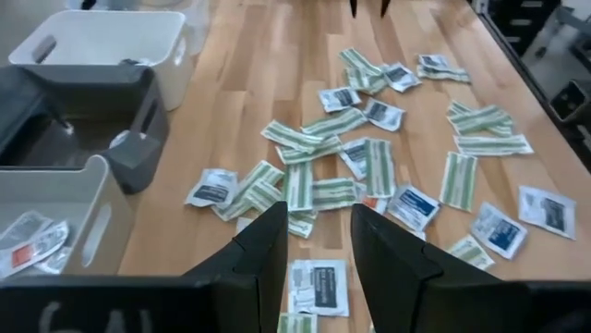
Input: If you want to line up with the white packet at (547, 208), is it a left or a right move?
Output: Right for the white packet at (547, 208).
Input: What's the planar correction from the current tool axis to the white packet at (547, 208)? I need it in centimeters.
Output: In the gripper's frame, pointing the fingers straight at the white packet at (547, 208) calls for a shift of 27.1 centimeters right and 10.0 centimeters down.
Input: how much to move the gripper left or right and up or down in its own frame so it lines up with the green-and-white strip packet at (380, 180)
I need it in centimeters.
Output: The gripper should go 8.8 centimeters right and 7.9 centimeters down.
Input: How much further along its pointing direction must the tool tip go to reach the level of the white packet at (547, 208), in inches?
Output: 8.0 inches ahead.
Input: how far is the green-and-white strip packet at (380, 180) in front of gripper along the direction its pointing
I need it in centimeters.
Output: 23.3 centimeters along the approach axis.
